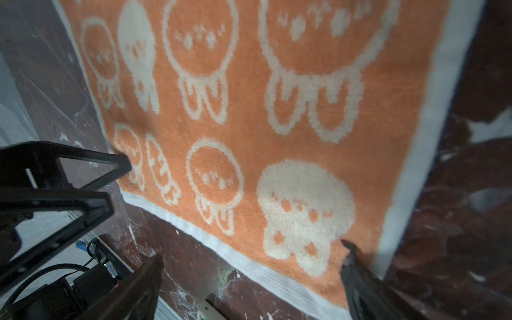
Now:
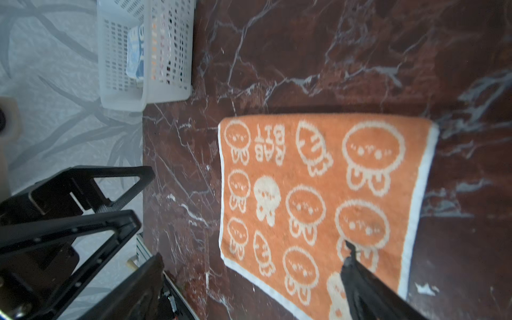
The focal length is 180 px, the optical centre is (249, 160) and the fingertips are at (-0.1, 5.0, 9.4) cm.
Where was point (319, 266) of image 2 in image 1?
[242, 162]
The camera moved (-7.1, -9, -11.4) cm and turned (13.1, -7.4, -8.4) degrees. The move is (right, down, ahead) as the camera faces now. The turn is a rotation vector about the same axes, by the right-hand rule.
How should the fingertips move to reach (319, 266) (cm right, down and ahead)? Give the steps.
Same point in image 1: (242, 162)
Lens distortion: small, but non-square pixels can throw off triangulation
Depth by eye ≈ 21.7 cm
Right of the camera ≈ 8.5 cm
Down from the camera ≈ 11.9 cm
From the fingertips = (right, down, depth) - fingertips = (8.5, 11.9, 21.7) - (-0.1, 5.0, 9.4) = (8.6, 6.9, 12.3) cm
If I closed now, would that point be between the fingertips? no
